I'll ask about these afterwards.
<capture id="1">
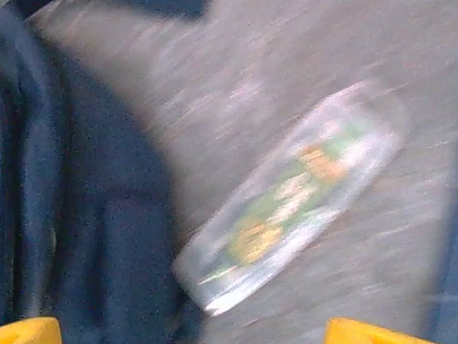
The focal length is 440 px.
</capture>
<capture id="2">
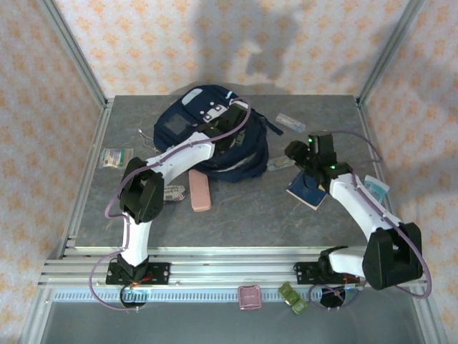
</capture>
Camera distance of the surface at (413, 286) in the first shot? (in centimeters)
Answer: 20.8
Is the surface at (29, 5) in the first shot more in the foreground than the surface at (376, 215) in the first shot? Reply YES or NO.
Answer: NO
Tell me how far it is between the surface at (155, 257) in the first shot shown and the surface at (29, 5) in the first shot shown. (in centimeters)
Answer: 24.1
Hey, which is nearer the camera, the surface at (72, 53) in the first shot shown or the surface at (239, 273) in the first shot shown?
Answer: surface at (239, 273) in the first shot shown
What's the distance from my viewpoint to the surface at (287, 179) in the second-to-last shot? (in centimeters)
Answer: 22.5
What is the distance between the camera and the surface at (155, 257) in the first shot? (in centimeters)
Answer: 23.4
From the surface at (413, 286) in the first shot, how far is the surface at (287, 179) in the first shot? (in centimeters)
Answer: 7.5
